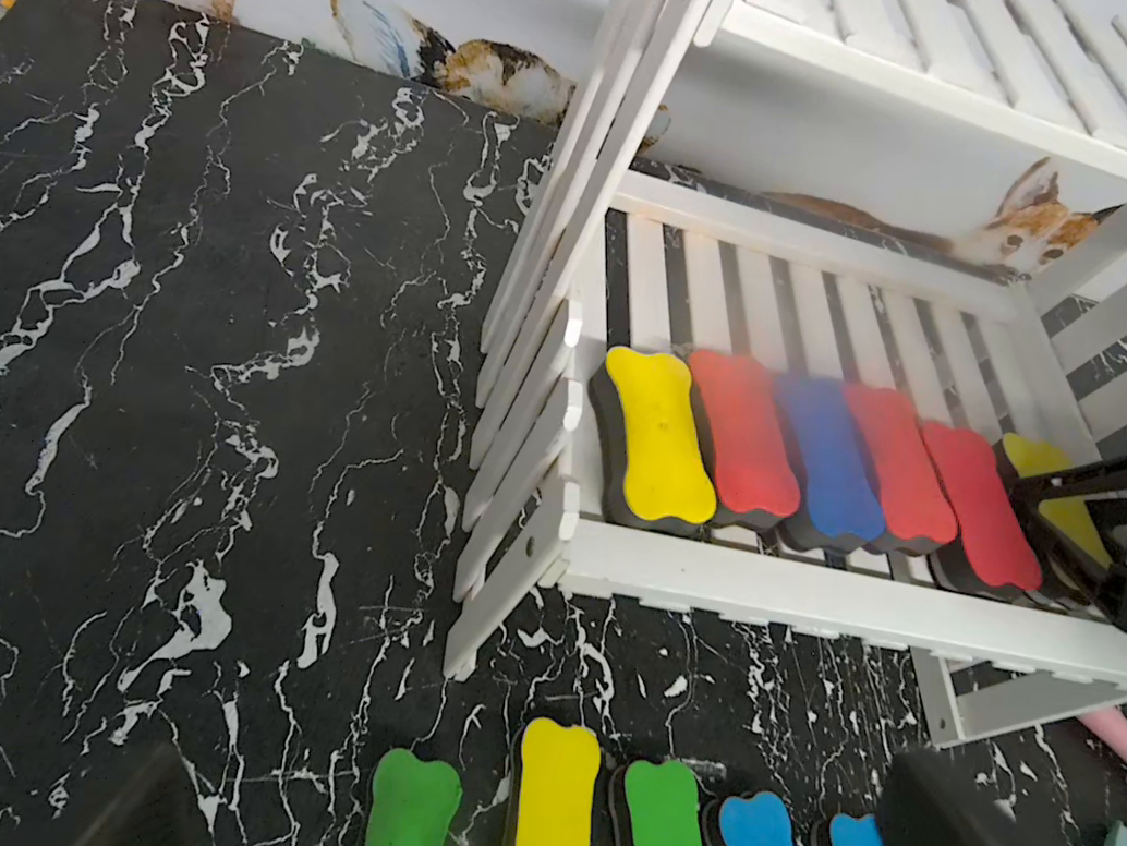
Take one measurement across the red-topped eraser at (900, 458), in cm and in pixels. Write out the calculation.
Physical span ≈ 7.1 cm
Edge pixels: (885, 388), (922, 554)
Span in the image = sqrt((922 - 885)^2 + (554 - 388)^2) = 170 px
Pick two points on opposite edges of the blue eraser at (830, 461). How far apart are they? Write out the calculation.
Physical span ≈ 7.3 cm
Edge pixels: (825, 379), (836, 550)
Span in the image = sqrt((836 - 825)^2 + (550 - 379)^2) = 171 px
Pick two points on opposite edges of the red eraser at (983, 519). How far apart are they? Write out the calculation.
Physical span ≈ 7.1 cm
Edge pixels: (975, 432), (990, 591)
Span in the image = sqrt((990 - 975)^2 + (591 - 432)^2) = 160 px
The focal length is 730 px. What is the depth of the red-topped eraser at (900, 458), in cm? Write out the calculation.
Depth = focal length * physical span / span in the image = 730 * 7.1 / 170 = 30.5 cm
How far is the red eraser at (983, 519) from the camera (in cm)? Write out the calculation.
Depth = focal length * physical span / span in the image = 730 * 7.1 / 160 = 32.4 cm
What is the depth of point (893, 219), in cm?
69.5
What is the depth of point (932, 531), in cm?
29.5
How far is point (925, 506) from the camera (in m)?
0.301
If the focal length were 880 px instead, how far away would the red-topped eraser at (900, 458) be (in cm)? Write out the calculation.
Depth = focal length * physical span / span in the image = 880 * 7.1 / 170 = 36.8 cm
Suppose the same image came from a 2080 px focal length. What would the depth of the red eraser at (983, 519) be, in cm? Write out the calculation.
Depth = focal length * physical span / span in the image = 2080 * 7.1 / 160 = 92.3 cm
